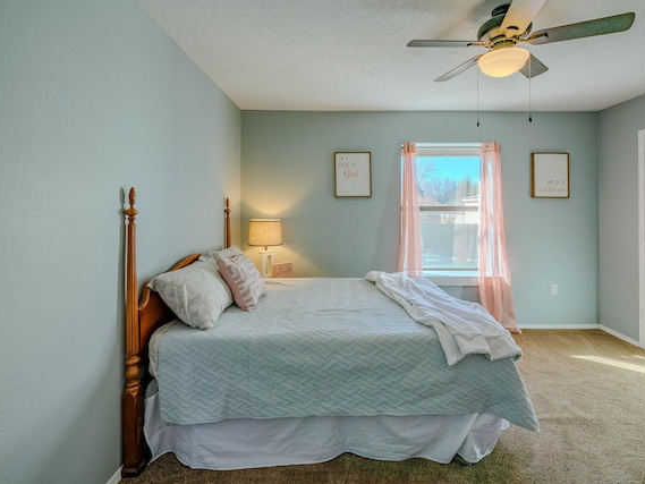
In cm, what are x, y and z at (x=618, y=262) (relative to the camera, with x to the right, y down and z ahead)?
(310, 21, 381)

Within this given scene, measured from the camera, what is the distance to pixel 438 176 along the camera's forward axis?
4153mm

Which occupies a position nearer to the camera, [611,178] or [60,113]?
[60,113]

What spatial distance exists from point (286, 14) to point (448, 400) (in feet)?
7.44

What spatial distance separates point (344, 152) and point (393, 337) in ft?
8.72

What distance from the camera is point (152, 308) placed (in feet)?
6.33

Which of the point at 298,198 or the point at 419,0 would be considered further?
the point at 298,198

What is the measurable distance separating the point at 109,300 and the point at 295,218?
253 centimetres

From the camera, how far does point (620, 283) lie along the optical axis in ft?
12.4

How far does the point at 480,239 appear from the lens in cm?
401

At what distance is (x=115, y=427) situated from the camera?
5.53ft

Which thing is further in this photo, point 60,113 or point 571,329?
point 571,329

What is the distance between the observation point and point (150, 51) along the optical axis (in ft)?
6.62

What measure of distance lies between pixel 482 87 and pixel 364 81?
3.66 ft

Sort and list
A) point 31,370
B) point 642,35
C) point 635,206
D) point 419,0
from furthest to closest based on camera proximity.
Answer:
point 635,206 → point 642,35 → point 419,0 → point 31,370

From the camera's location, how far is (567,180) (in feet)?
13.3

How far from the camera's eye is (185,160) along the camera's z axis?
2502mm

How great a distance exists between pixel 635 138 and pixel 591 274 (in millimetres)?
1482

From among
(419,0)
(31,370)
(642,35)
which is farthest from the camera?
(642,35)

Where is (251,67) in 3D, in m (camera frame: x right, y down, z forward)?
(-0.57, -1.37, 2.77)

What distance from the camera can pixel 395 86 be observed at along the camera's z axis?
3223 mm

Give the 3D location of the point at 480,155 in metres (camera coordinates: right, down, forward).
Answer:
(1.76, -0.97, 4.03)

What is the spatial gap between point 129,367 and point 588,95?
445 centimetres
